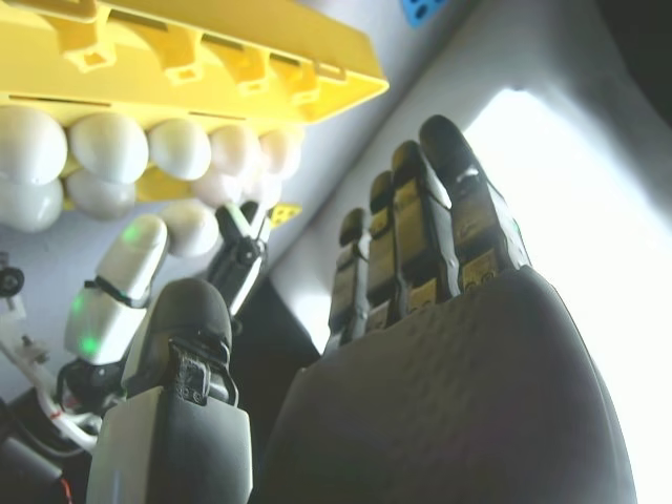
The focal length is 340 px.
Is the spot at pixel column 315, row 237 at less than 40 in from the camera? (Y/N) Y
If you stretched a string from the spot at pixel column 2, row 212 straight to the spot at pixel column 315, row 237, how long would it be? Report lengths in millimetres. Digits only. 407
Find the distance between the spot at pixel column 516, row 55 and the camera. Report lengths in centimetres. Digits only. 31
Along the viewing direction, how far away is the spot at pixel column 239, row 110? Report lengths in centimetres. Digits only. 24
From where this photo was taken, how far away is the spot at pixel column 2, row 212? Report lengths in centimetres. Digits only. 18
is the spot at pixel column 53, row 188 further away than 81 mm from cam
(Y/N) Y
